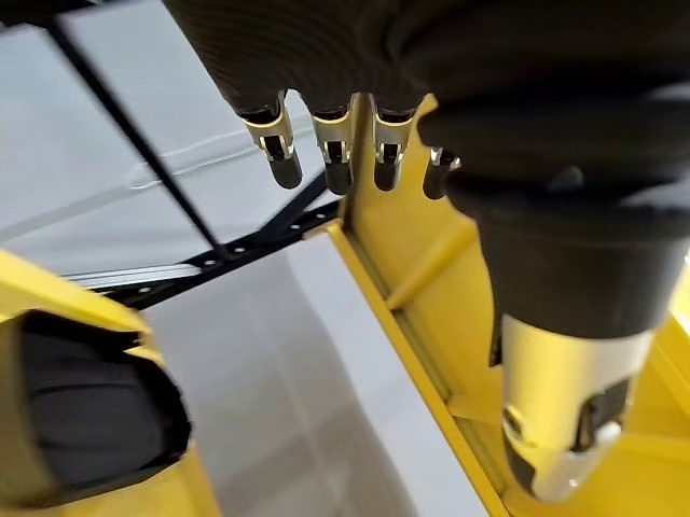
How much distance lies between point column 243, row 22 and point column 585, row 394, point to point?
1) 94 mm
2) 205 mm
1) 94 mm

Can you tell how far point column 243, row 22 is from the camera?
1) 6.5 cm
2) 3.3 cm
1) 6.5 cm

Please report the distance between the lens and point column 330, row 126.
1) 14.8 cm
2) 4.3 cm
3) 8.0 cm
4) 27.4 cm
1) 14.8 cm

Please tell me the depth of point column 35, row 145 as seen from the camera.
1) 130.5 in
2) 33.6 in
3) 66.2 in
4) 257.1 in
2) 33.6 in

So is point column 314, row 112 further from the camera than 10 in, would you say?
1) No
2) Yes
1) No

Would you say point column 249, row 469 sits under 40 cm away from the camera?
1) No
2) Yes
1) No

